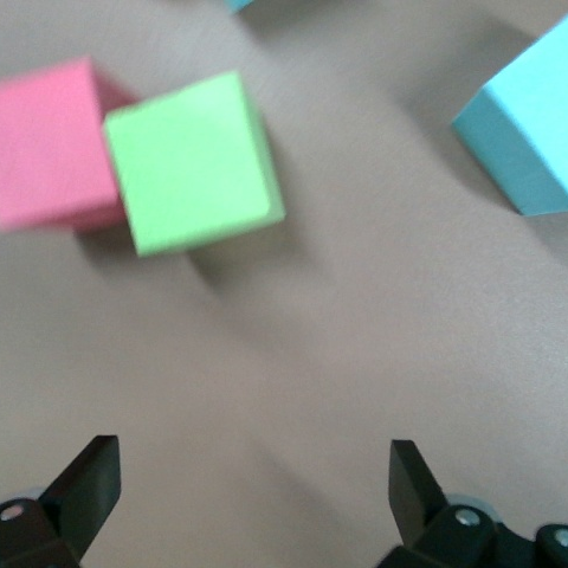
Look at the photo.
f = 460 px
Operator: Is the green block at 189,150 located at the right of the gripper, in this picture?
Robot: no
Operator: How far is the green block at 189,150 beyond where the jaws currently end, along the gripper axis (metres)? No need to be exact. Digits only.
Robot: 0.04
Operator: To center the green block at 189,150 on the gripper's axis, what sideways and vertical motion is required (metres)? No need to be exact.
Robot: left 0.03, up 0.12
